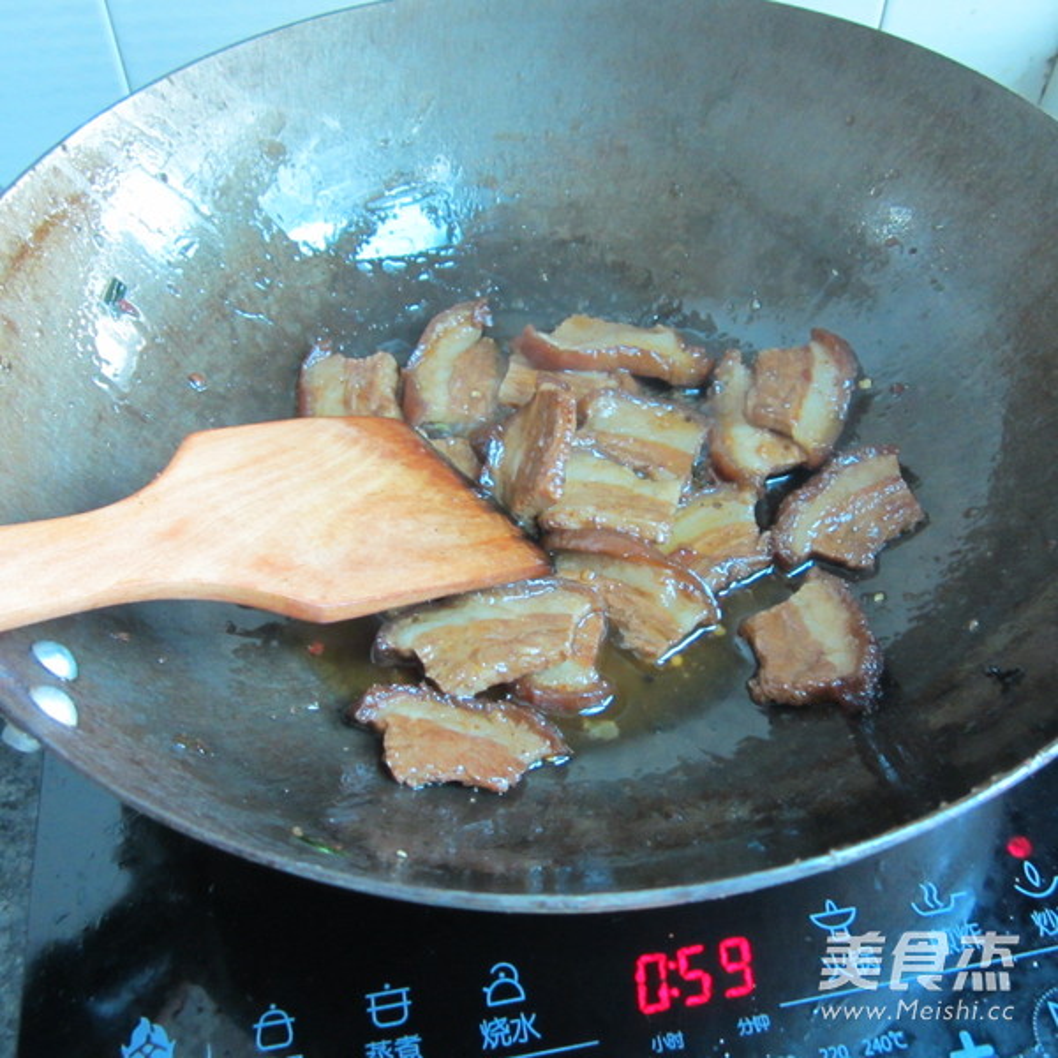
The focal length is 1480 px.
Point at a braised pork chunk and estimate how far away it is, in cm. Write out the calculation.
Pixel: (489, 633)
Opposite edges: (376, 656), (598, 607)
Apparent size = √((598 − 376)² + (656 − 607)²) = 227 px
Actual size ≈ 6.5 cm
Depth = focal length × actual size / apparent size = 1480 × 6.5 / 227 = 42.4 cm
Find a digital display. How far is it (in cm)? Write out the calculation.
Pixel: (693, 976)
Opposite edges: (635, 988), (752, 963)
Apparent size = √((752 − 635)² + (988 − 963)²) = 120 px
Actual size ≈ 2.9 cm
Depth = focal length × actual size / apparent size = 1480 × 2.9 / 120 = 35.8 cm
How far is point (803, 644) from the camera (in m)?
0.414
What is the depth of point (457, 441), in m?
0.482
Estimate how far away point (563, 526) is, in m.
0.446
